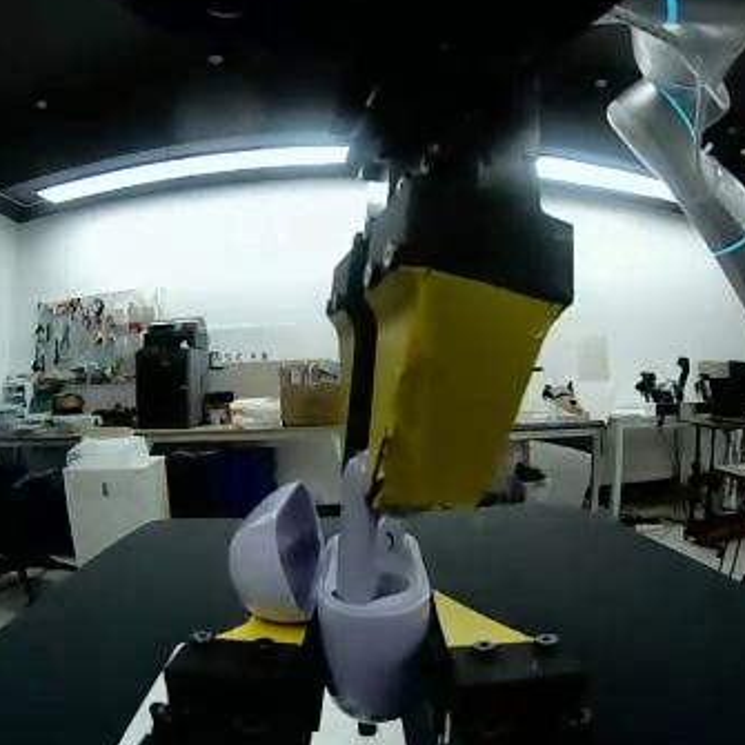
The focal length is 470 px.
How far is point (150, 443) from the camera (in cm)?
248.2
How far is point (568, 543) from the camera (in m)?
0.53
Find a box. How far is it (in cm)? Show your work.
Location: (312, 394)
Endpoints: (312, 363), (312, 425)
Size in the image = 425 - 363 = 62 px
Real size: about 33.3 cm
Distance = focal length * real size / size in the image = 470 * 33.3 / 62 = 252.4 cm
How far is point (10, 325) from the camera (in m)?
2.87
